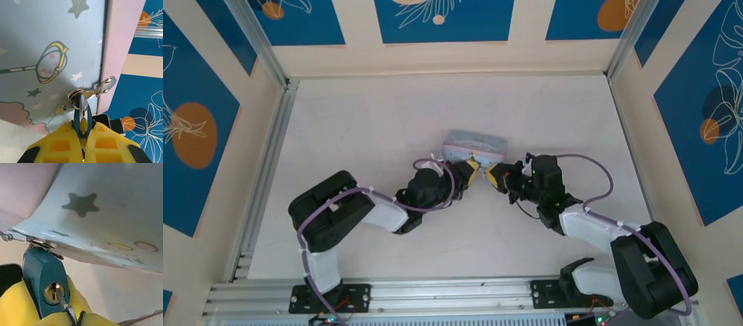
Less than 10 centimetres from the camera: is that where the surface at 73,198 is? True or false? Answer: true
I'm trying to figure out if the brass keyhole at 54,292 or the surface at 94,165 is closer to the camera. Which? Answer: surface at 94,165
If you measured straight from the brass keyhole at 54,292 to the surface at 8,324 with a ruler, what would you get? Answer in centimeters. Just the number. Answer: 2.2
Compute the depth of the small dark blue-teal padlock at 37,271 in camera coordinates. Answer in centimeters. Just the number. Answer: 12.6
Camera-to-surface at 77,214 range? Answer in centimeters. Just the number. Answer: 8.2
